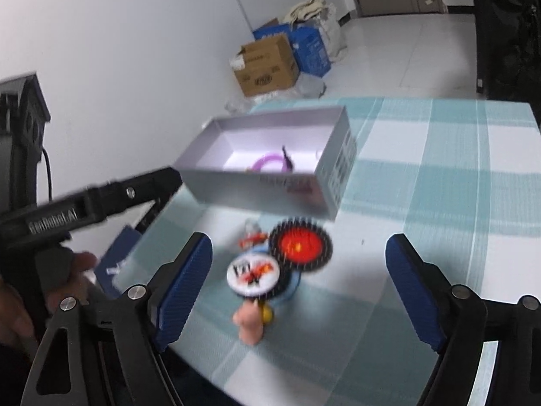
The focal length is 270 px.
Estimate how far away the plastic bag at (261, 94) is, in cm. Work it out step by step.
Actual size ≈ 48.5 cm
Endpoints: (226, 102), (323, 82)
Size in the image = sqrt((323 - 226)^2 + (102 - 82)^2) = 99 px
Depth = focal length * actual size / size in the image = 270 * 48.5 / 99 = 132.3 cm
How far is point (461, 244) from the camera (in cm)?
17.1
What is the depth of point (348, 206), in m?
0.242
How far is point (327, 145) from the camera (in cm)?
21.7
